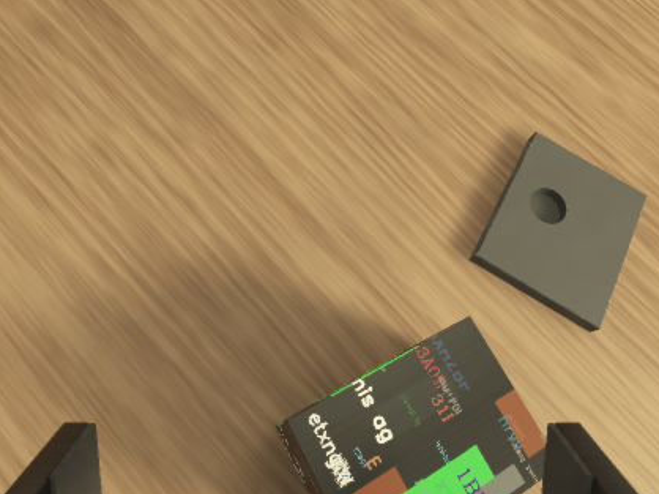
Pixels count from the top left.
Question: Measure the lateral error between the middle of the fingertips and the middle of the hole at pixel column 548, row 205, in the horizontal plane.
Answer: 17 centimeters.

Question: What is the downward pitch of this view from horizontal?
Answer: 69°.

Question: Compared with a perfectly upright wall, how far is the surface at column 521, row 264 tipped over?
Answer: 90°.

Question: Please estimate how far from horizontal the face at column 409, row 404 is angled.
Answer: 0°.

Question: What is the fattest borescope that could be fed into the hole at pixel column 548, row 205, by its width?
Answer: 2 centimeters.

